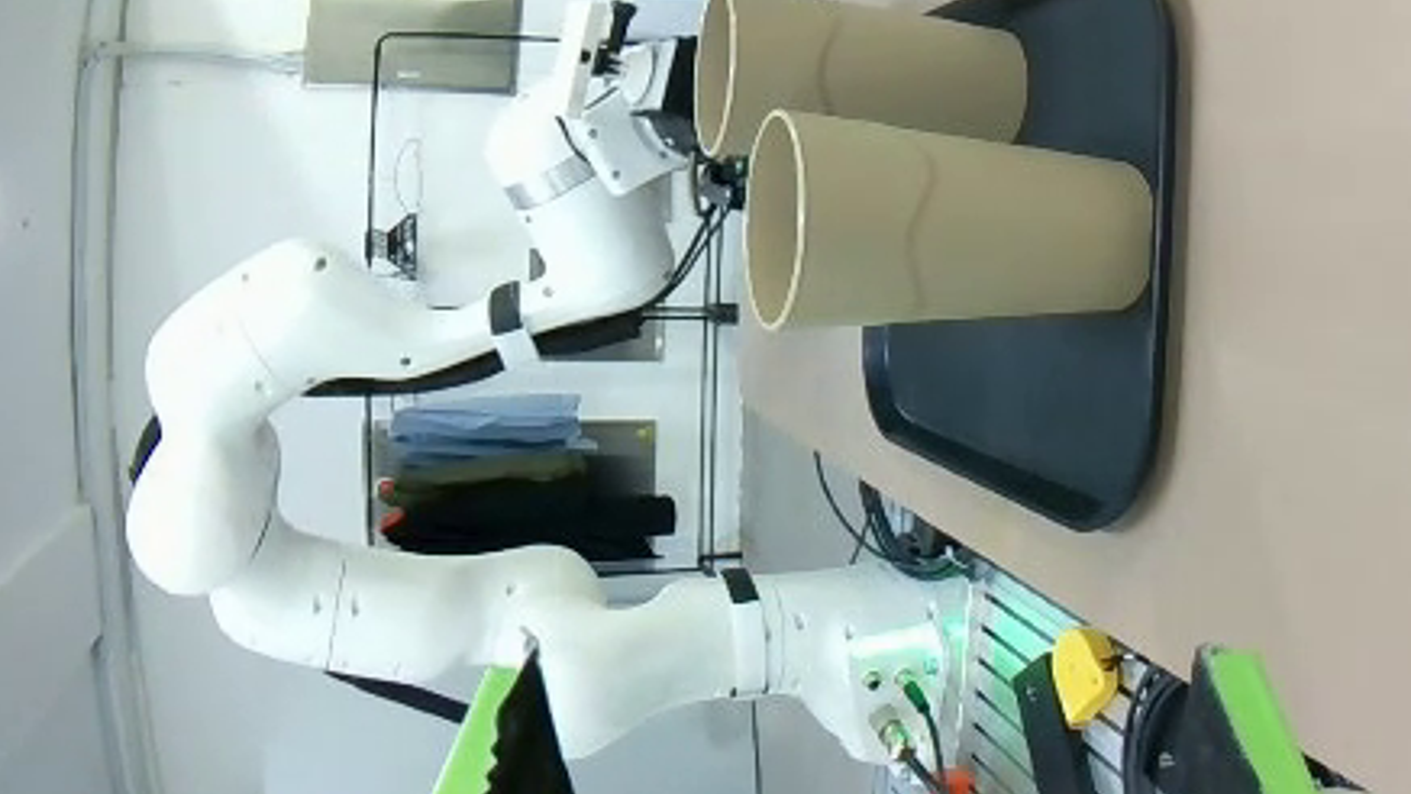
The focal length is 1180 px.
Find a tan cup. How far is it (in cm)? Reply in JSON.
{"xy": [770, 50], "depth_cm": 55.3}
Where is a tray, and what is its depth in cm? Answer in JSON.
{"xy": [1044, 408], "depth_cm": 57.2}
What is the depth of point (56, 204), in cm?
336.9
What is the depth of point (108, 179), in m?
3.758
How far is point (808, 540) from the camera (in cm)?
377.3
